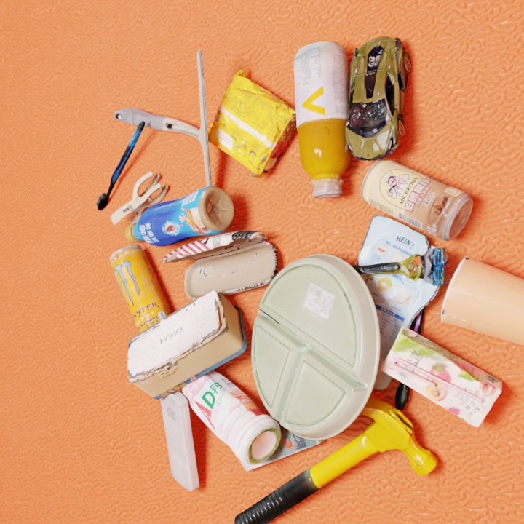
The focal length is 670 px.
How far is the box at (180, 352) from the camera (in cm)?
93.1
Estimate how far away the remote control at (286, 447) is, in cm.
90.1
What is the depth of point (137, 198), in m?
1.023
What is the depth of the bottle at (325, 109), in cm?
83.6
